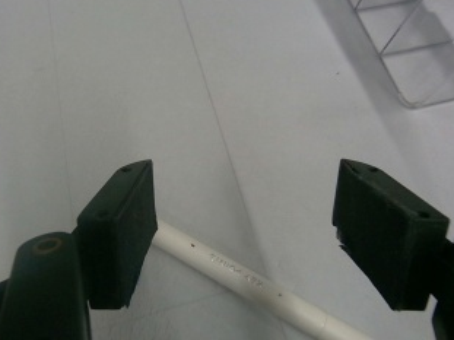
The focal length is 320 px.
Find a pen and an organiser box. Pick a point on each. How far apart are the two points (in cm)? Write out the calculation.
Pen: at (237, 275), depth: about 15.3 cm
Organiser box: at (434, 48), depth: about 17.0 cm
Difference in the image plane: about 15.9 cm
Depth difference = 17.0 - 15.3 = 1.7 cm
Total distance = sqrt(difference in the image plane^2 + depth difference^2) = sqrt(15.9^2 + 1.7^2) = 16.0 cm
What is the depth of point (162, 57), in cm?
21.1
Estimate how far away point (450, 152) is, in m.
0.191
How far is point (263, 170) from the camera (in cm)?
18.5
